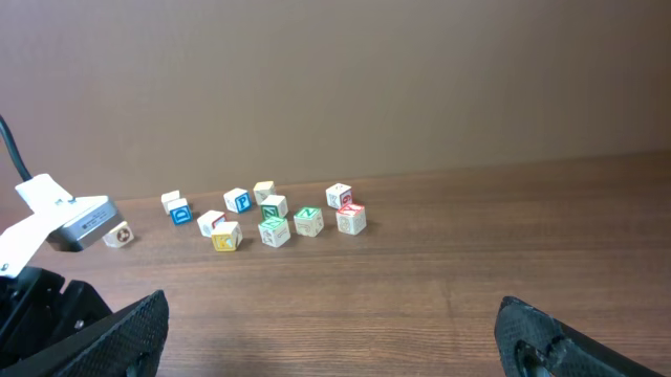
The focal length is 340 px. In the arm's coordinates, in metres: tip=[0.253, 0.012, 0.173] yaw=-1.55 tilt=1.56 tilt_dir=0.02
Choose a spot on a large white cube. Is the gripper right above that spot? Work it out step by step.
Large white cube: pixel (274, 205)
Spot straight below the gripper: below the image
Gap right in the image ≈ -0.112 m
Gap up in the image ≈ 0.384 m
Image right, in the arm's axes = (cos(yaw), sin(yaw)) = (cos(-1.55), sin(-1.55)) = (0.021, -1.000)
Image up, in the arm's axes = (-sin(yaw), cos(yaw)) = (1.000, 0.021)
Move = gap right × image right + gap up × image up = -0.112 × (0.021, -1.000) + 0.384 × (1.000, 0.021) = (0.382, 0.120) m
Target = tip + move = (0.253, 0.012) + (0.382, 0.120) = (0.635, 0.132) m
Distance to move = √(0.382² + 0.120²) = 0.400 m
Lined up (within 0.02 m)? 0.400 ≥ 0.02, so no
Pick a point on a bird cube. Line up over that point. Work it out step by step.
Bird cube: pixel (274, 228)
Spot straight below the gripper: below the image
Gap right in the image ≈ -0.101 m
Gap up in the image ≈ 0.319 m
Image right, in the arm's axes = (cos(yaw), sin(yaw)) = (cos(-1.55), sin(-1.55)) = (0.021, -1.000)
Image up, in the arm's axes = (-sin(yaw), cos(yaw)) = (1.000, 0.021)
Move = gap right × image right + gap up × image up = -0.101 × (0.021, -1.000) + 0.319 × (1.000, 0.021) = (0.317, 0.108) m
Target = tip + move = (0.253, 0.012) + (0.317, 0.108) = (0.570, 0.120) m
Distance to move = √(0.317² + 0.108²) = 0.335 m
Lined up before the move (within 0.02 m)? 0.335 ≥ 0.02, so no
